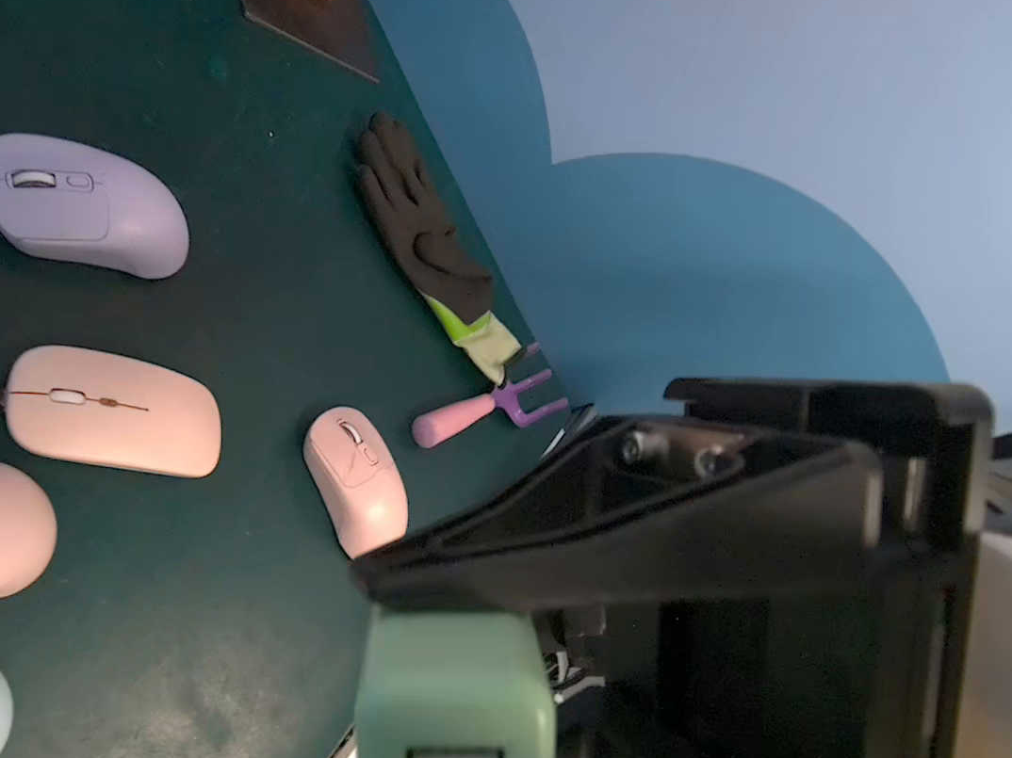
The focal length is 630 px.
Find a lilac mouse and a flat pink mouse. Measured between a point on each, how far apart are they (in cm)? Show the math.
Lilac mouse: at (88, 208), depth: about 33.0 cm
Flat pink mouse: at (118, 412), depth: about 32.6 cm
Offset across the image: about 10.2 cm
Depth offset = 33.0 - 32.6 = 0.4 cm
Total distance = sqrt(offset across the image^2 + depth offset^2) = sqrt(10.2^2 + 0.4^2) = 10.2 cm
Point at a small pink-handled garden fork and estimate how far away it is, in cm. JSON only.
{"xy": [474, 409], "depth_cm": 55.7}
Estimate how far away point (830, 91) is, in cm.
52.4
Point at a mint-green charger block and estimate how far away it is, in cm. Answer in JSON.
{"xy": [455, 717], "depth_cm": 8.4}
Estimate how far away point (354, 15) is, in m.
0.58
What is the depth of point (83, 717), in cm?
30.7
